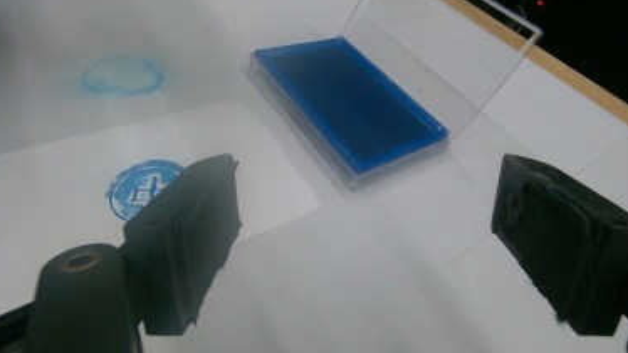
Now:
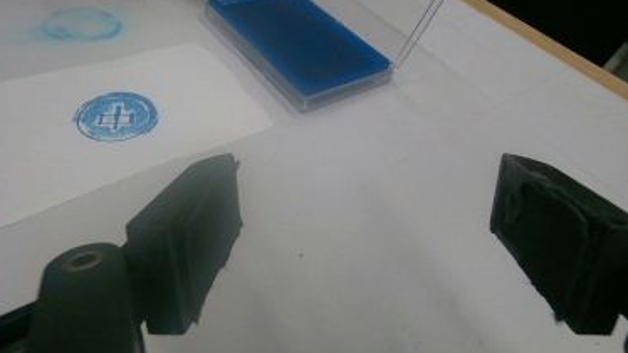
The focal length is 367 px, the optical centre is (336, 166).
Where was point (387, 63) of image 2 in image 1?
[444, 132]
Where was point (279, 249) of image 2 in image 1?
out of view
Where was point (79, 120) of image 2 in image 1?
[112, 195]
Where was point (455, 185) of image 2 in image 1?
[524, 289]
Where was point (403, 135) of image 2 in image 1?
[463, 220]
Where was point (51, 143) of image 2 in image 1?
[80, 225]
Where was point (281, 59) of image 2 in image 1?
[331, 126]
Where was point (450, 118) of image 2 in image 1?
hidden
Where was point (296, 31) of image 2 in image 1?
[346, 90]
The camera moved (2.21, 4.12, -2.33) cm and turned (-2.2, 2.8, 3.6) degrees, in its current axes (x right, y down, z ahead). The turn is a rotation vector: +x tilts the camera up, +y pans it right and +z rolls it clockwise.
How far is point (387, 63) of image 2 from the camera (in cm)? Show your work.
Match in image 1: (444, 132)
Lens distortion: small
Corrected for the turn = (444, 132) rotated by (2.2, -2.8, -3.6) degrees = (422, 112)
Disparity in y = 112 − 63 = 49 px
Pixels from centre = 112 − 166 = -54 px
Depth = (focal length × move down − pixels from centre × move ahead) / disparity = (367 × 4.12 − (-54) × (-2.33)) / 49 = (1512.04 − 125.82) / 49 = 1386.22 / 49 = 28.3 cm
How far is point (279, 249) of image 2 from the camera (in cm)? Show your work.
Match in image 1: out of view, so can't triangulate
Depth ≈ 17.5 cm
